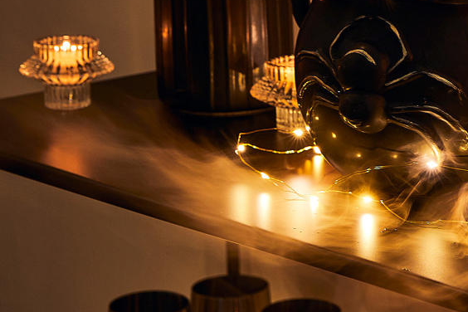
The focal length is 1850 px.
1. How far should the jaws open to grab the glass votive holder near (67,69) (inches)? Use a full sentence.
The span of the glass votive holder near (67,69) from edge to edge is 3.0in.
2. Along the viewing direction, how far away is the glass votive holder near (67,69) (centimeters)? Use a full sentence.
From where the picture was taken, the glass votive holder near (67,69) is about 152.1cm away.
